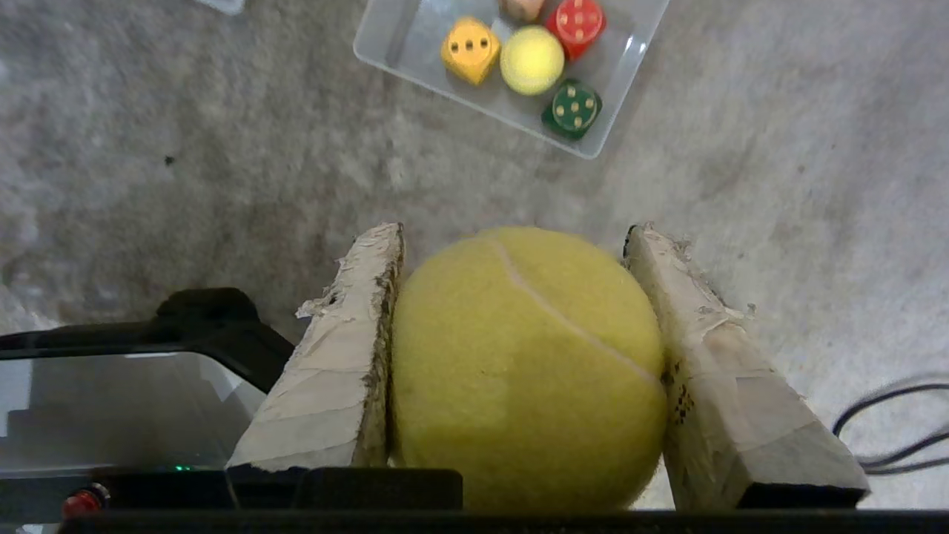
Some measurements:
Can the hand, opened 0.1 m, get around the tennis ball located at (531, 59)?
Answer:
Yes
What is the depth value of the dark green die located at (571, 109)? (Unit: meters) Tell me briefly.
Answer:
It's about 0.482 m away.
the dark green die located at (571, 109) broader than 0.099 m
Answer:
No
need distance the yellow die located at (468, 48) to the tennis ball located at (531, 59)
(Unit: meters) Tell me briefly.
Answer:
The distance is about 0.064 m.
